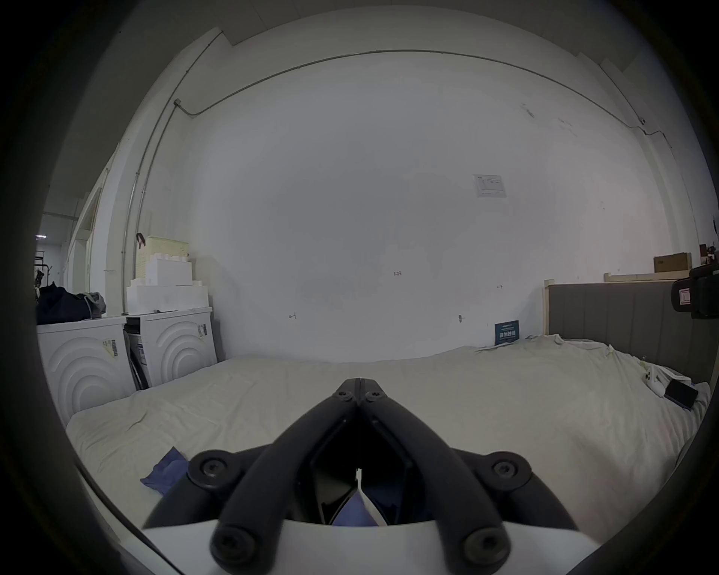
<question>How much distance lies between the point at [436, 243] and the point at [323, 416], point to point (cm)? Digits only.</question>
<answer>119.7</answer>
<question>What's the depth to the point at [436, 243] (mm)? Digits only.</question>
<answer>1140</answer>
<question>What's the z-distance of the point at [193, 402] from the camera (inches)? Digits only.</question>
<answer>21.7</answer>
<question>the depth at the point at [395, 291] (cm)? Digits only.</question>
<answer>116.8</answer>
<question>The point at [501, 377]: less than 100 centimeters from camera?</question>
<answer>Yes.</answer>
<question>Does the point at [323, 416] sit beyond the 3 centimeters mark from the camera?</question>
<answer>Yes.</answer>
